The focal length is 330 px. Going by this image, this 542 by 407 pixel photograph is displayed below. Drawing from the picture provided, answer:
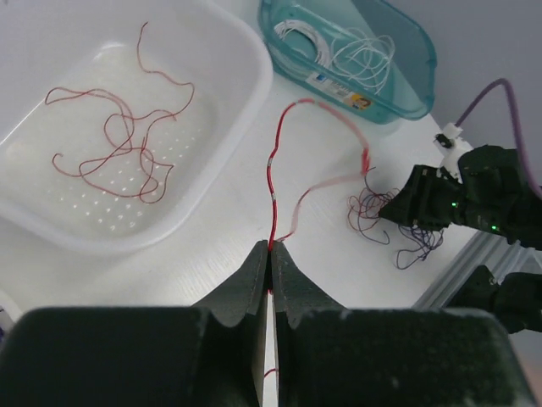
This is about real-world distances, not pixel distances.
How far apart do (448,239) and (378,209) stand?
17.5cm

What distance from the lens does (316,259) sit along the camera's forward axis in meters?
0.537

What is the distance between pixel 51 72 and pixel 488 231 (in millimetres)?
616

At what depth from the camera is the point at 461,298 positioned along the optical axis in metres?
0.622

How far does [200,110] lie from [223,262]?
0.791 feet

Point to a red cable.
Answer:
(270, 176)

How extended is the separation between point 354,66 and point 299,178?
298 mm

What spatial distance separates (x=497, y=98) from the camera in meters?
0.693

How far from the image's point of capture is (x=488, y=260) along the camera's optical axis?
68.9cm

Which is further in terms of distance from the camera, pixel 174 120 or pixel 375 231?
pixel 375 231

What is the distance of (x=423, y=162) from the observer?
691 millimetres

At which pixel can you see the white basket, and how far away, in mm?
(246, 93), 438 mm

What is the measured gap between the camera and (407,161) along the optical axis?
675 mm

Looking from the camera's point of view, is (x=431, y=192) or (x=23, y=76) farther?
(x=431, y=192)

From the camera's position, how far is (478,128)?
0.751m

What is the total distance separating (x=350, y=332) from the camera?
0.105 feet

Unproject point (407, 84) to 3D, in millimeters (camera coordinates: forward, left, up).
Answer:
(704, -287, 265)

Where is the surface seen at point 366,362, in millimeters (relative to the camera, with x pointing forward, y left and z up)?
(30, -9, -14)

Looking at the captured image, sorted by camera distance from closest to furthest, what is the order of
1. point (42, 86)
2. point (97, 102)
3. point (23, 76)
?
1. point (23, 76)
2. point (42, 86)
3. point (97, 102)
